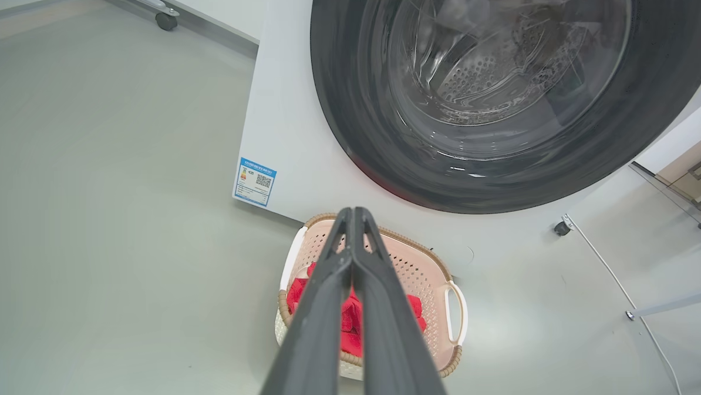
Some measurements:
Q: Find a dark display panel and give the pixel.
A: Not in frame.
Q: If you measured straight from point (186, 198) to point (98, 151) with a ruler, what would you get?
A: 207 millimeters.
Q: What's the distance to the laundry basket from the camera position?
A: 550 millimeters.
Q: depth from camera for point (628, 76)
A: 358 millimeters.
